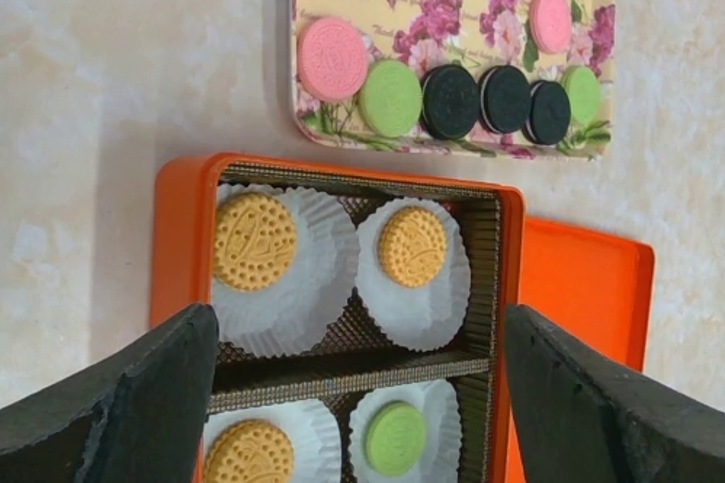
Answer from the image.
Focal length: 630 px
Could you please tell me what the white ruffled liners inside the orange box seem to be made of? Thin paper
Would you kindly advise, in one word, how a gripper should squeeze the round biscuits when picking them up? Gently
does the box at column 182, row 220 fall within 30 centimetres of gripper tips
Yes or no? yes
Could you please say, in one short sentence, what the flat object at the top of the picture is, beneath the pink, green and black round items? It is a tray with a floral pattern.
